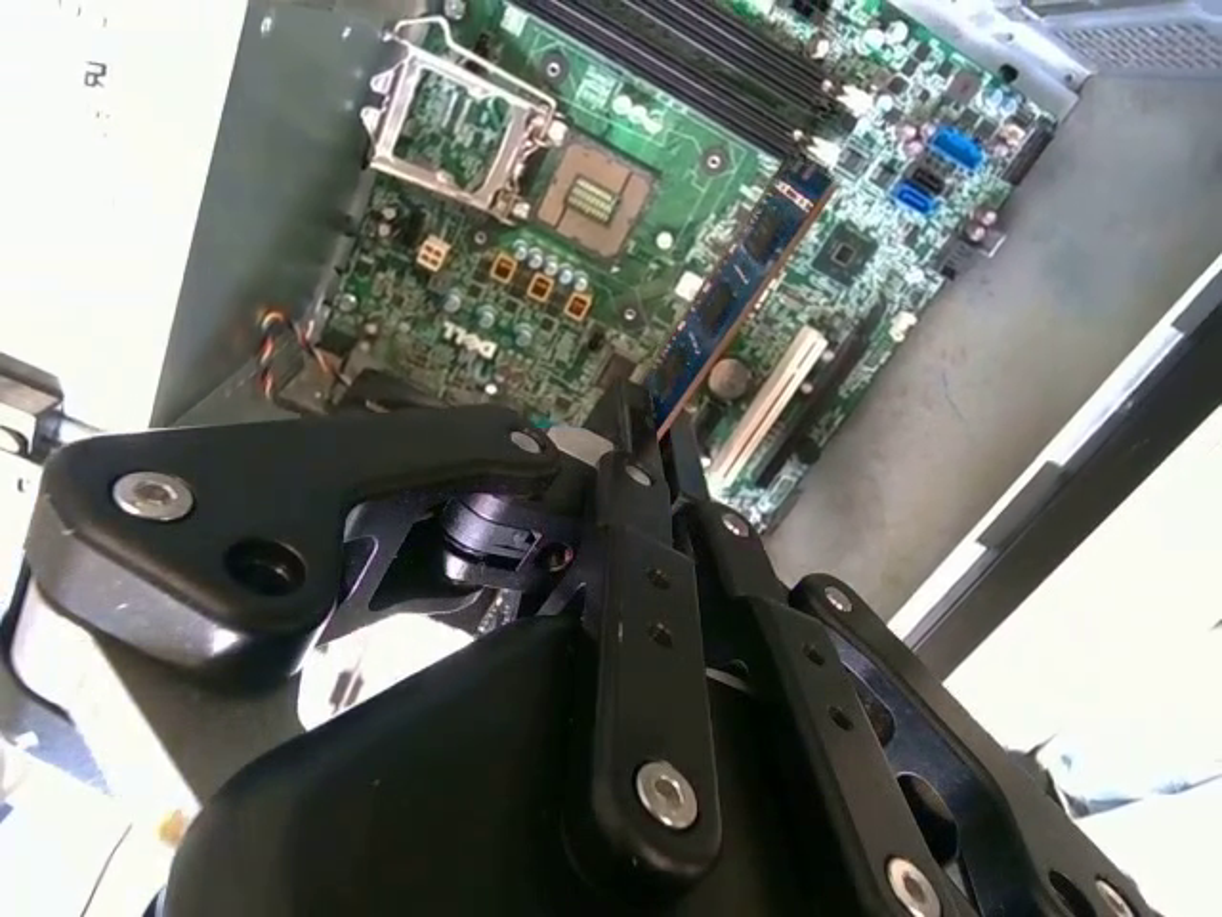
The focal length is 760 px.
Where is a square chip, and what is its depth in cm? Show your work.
Pixel: (596, 195)
Opposite edges: (573, 240), (616, 154)
Size in pixels = sqrt((616 - 573)^2 + (240 - 154)^2) = 96 px
Actual size ≈ 4.0 cm
Distance = focal length * actual size / size in pixels = 760 * 4.0 / 96 = 31.7 cm
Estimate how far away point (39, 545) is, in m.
0.066
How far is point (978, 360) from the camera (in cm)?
30.3
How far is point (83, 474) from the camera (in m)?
0.068
